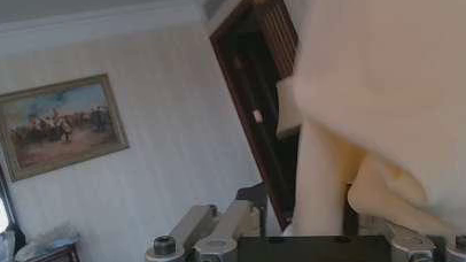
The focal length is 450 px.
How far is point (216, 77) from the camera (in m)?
4.023
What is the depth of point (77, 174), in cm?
325.1
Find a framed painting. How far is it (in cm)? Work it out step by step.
Pixel: (59, 122)
Edges: (46, 85), (69, 165)
Size in pixels = √((69 − 46)² + (165 − 85)²) = 83 px
True size ≈ 61.3 cm
Depth = focal length × true size / size in pixels = 450 × 61.3 / 83 = 332.3 cm
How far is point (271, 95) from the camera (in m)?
3.978
